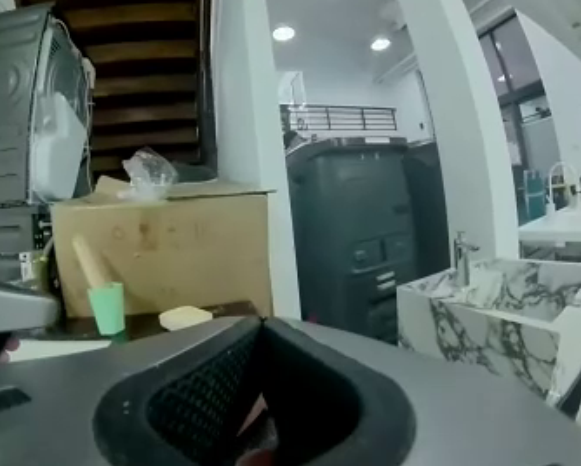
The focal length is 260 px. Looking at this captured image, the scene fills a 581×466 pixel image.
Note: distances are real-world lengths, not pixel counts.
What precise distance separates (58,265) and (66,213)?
5.09 inches

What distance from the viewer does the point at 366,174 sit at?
3.536ft

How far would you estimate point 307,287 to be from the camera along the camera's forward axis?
1197mm

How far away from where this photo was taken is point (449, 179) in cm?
109.0

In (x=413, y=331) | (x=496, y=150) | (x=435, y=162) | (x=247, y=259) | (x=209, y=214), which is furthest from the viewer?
(x=435, y=162)

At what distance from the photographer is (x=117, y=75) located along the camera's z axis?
5.090 feet

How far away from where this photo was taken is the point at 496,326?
1.539 feet

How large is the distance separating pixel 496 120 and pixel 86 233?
4.876 feet

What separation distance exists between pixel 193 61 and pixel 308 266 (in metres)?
1.671

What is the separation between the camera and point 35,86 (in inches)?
23.68

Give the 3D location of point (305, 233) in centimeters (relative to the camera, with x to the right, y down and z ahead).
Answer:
(6.6, 0.5, 116.7)

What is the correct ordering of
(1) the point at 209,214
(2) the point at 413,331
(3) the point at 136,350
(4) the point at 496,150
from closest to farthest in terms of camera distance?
(3) the point at 136,350 → (1) the point at 209,214 → (2) the point at 413,331 → (4) the point at 496,150

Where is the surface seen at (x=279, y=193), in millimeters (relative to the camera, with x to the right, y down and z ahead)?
(-37, -129, 865)

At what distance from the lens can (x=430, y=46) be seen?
38.23 inches

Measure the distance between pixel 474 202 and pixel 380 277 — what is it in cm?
50.3

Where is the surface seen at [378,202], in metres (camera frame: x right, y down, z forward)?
(0.375, -0.123, 1.098)

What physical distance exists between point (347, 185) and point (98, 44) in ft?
6.509

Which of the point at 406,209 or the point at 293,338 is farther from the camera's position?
the point at 406,209

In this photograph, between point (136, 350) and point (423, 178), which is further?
point (423, 178)

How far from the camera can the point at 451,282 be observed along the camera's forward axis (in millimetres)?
787

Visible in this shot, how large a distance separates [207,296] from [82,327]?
0.291 meters

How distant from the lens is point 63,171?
0.782m

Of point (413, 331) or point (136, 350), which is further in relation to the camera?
point (413, 331)
